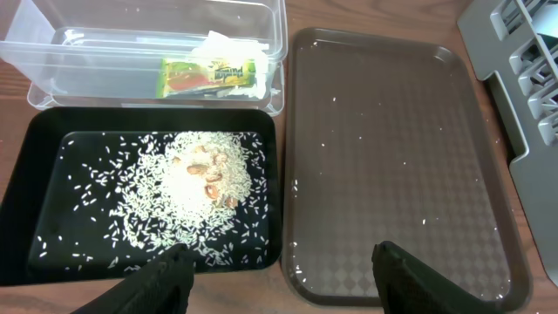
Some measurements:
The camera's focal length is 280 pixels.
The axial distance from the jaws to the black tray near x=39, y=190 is 188 millimetres.
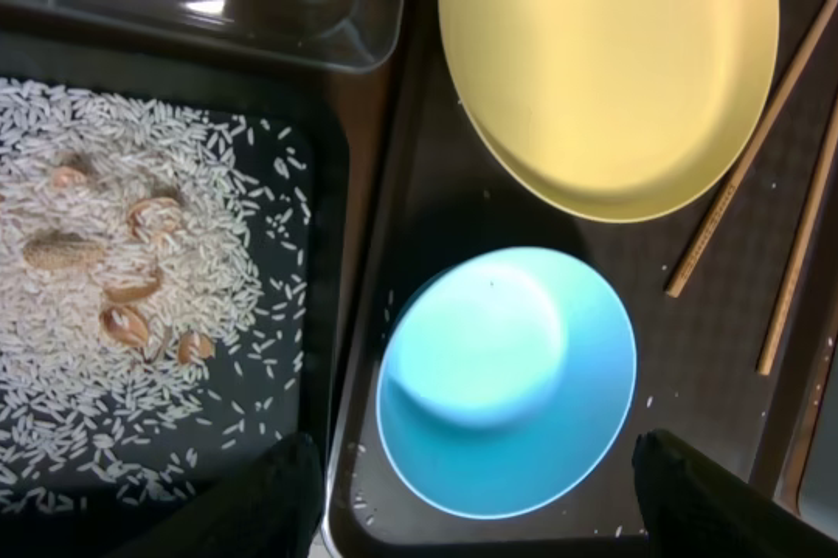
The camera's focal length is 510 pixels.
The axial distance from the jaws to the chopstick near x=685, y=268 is 192 millimetres.
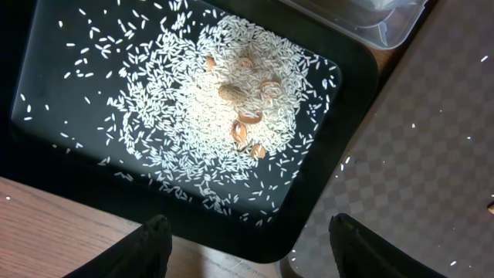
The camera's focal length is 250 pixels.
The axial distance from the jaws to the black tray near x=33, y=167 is 94 millimetres.
